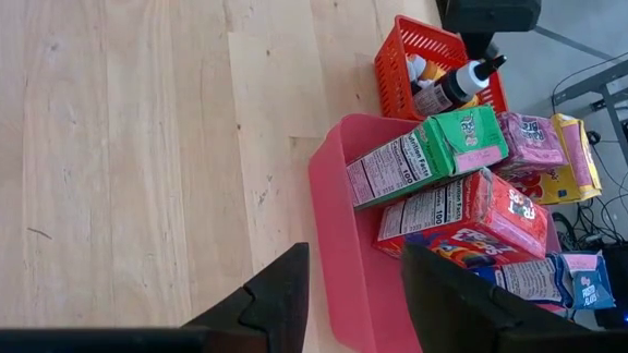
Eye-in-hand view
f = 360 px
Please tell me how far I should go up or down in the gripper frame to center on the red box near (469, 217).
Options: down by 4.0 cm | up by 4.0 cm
down by 4.0 cm
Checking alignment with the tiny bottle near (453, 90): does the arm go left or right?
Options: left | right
right
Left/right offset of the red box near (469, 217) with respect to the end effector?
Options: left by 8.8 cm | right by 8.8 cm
right by 8.8 cm
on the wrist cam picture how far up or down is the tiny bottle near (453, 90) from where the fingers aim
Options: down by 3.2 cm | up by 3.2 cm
up by 3.2 cm
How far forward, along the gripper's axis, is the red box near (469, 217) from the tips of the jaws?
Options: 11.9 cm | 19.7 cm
11.9 cm
